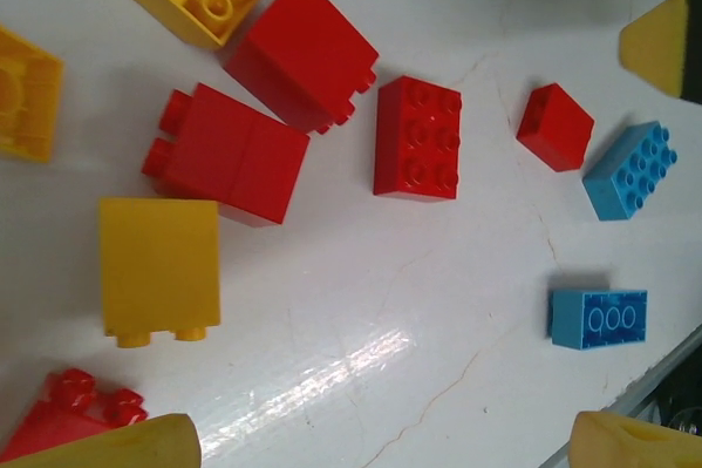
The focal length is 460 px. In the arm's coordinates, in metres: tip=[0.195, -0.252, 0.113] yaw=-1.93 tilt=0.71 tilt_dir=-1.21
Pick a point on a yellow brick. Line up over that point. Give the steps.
Yellow brick: pixel (158, 270)
Spot straight below the gripper: (244, 356)
Error right in the image ~ -0.033 m
Error up in the image ~ 0.035 m
Image right, in the arm's axes = (cos(yaw), sin(yaw)) = (cos(-1.93), sin(-1.93)) = (-0.352, -0.936)
Image up, in the arm's axes = (-sin(yaw), cos(yaw)) = (0.936, -0.352)
Move = error right * image right + error up * image up = -0.033 * (-0.352, -0.936) + 0.035 * (0.936, -0.352) = (0.044, 0.019) m
Target = tip + move = (0.195, -0.252) + (0.044, 0.019) = (0.239, -0.233) m
Length of the move = sqrt(0.044**2 + 0.019**2) = 0.048 m
Lined up already (within 0.02 m)? 0.048 >= 0.02, so no
